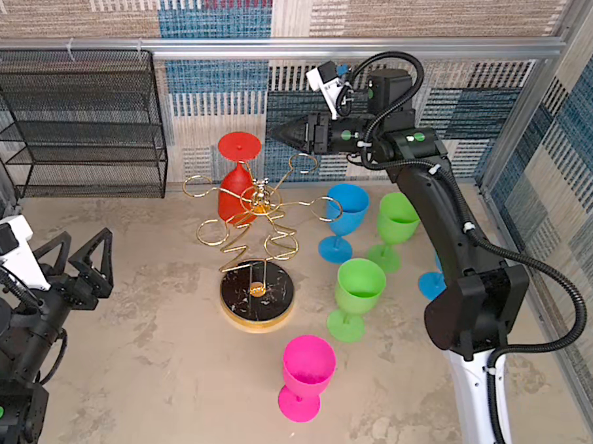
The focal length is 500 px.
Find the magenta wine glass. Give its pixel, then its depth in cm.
(309, 361), 79.6 cm
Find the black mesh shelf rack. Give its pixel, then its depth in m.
(82, 121), 1.115 m
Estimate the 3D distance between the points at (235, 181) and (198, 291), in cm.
26.8
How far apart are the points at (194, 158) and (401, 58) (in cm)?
57.5
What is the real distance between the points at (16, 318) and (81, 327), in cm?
51.0
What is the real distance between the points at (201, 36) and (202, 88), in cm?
12.4
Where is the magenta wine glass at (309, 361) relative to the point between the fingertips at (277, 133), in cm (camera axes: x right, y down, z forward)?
4.6, 37.7, -6.0
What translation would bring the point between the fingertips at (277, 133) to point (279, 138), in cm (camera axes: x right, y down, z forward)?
0.1, 1.5, -3.5
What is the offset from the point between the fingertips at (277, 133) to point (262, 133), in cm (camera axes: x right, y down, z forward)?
-2.4, -0.7, 3.2
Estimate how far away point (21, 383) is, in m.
0.521
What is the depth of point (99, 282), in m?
0.600
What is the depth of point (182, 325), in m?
1.002
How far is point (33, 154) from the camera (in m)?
1.152
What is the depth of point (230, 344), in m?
0.963
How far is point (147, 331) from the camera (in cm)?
98.3
